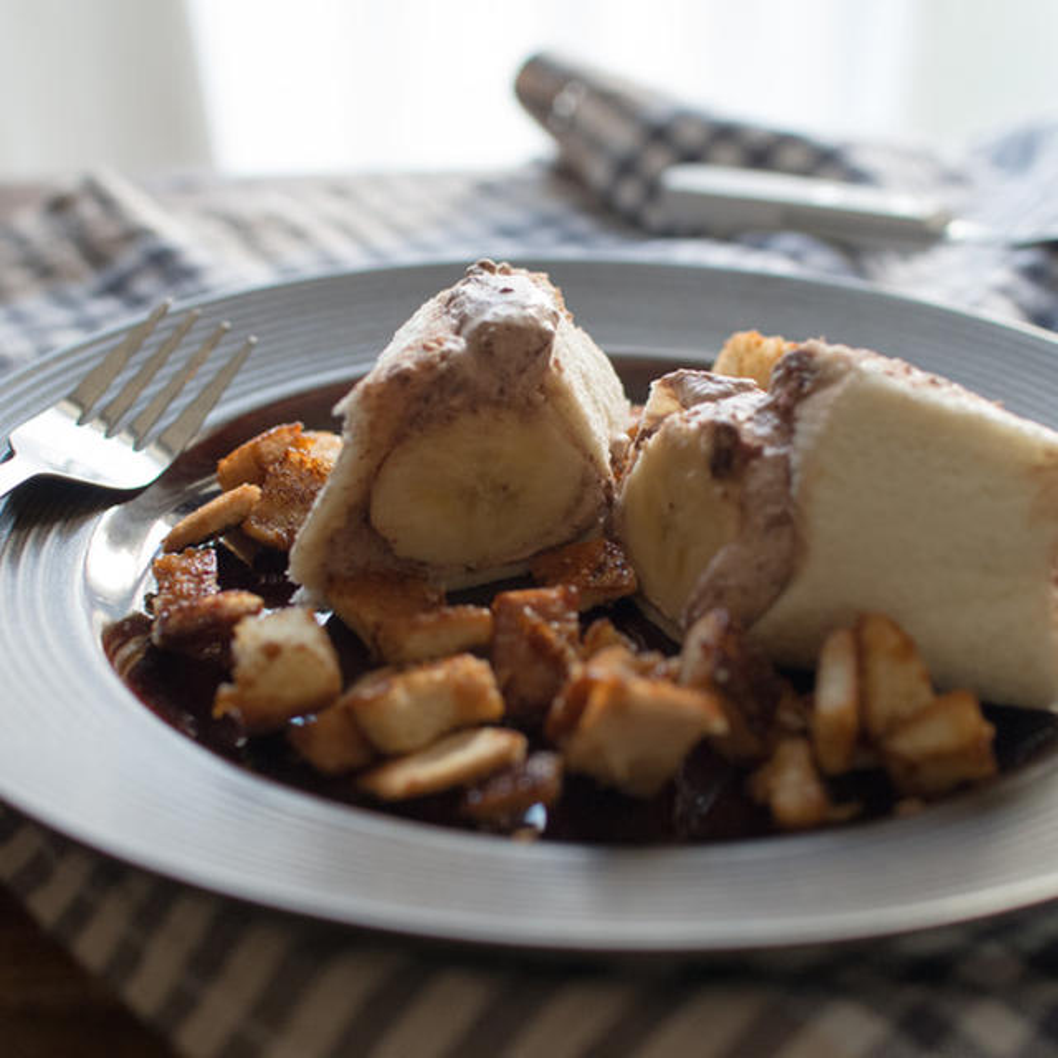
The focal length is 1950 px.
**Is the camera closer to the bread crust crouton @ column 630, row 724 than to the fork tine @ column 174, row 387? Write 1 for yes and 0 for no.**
1

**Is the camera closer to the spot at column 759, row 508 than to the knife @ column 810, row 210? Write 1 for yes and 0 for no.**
1

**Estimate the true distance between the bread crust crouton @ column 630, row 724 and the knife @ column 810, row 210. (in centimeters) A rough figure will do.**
25 centimeters

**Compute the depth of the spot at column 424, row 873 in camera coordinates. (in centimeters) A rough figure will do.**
27 centimeters

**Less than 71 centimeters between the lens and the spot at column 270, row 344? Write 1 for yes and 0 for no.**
1

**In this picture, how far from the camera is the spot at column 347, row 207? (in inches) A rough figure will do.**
22 inches

